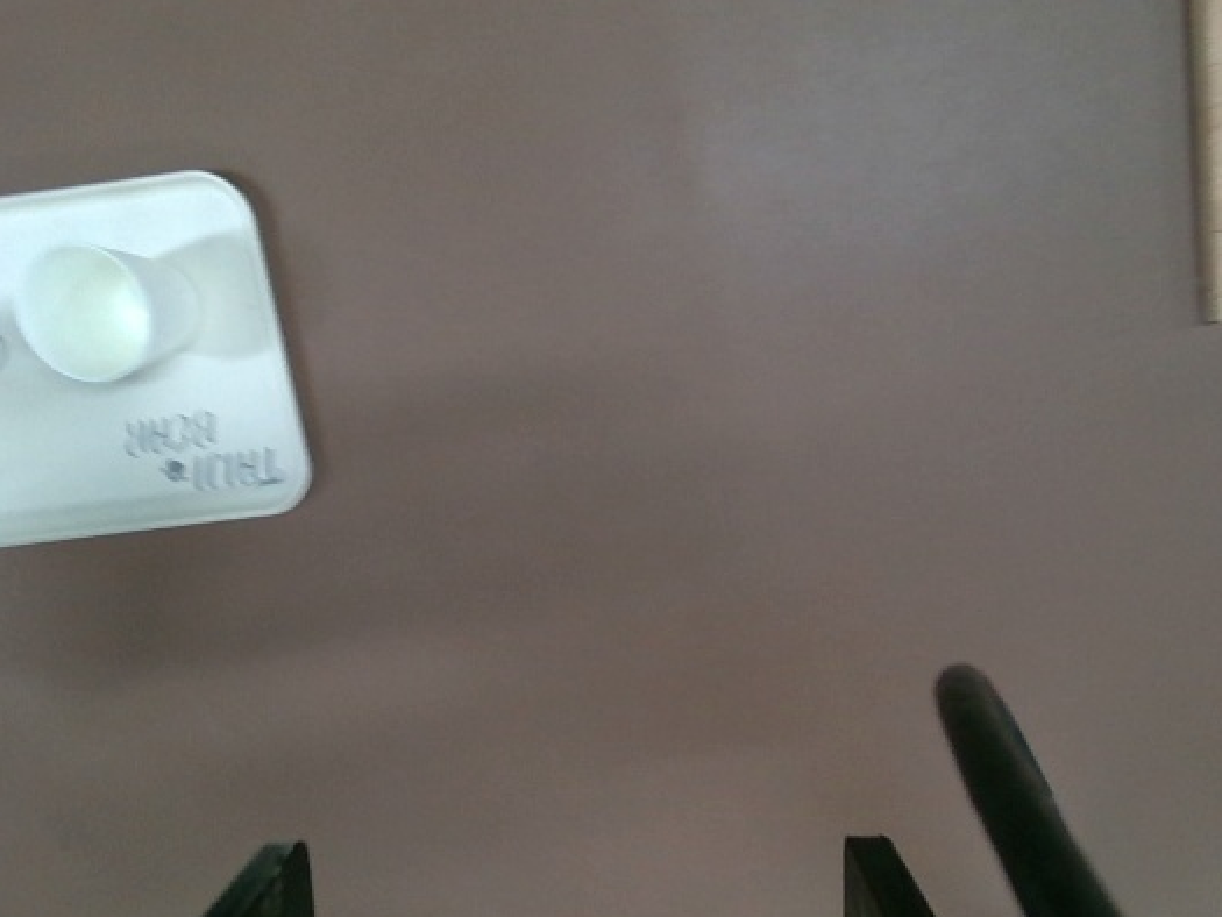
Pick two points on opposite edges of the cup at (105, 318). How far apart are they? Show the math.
Actual size ≈ 8.0 cm
Edges: (93, 380), (118, 252)
Size in the image = √((118 − 93)² + (380 − 252)²) = 130 px
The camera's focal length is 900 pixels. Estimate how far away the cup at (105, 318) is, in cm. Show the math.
Depth = focal length × actual size / size in the image = 900 × 8.0 / 130 = 55.4 cm
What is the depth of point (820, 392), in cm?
58.5
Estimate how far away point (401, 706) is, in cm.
66.1
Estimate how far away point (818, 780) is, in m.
0.67
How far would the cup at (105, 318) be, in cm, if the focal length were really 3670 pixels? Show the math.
Depth = focal length × actual size / size in the image = 3670 × 8.0 / 130 = 225.8 cm
